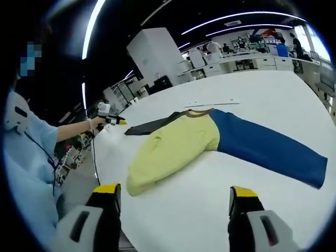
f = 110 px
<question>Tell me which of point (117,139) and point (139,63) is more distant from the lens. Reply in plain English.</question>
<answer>point (139,63)</answer>
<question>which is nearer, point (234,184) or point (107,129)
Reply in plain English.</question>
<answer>Point (234,184) is nearer the lens.</answer>
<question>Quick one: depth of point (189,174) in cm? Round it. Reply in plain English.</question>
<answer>Close to 26 cm.</answer>
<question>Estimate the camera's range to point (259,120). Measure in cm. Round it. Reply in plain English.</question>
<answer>27 cm.</answer>
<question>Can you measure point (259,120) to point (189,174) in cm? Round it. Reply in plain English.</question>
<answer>~27 cm</answer>
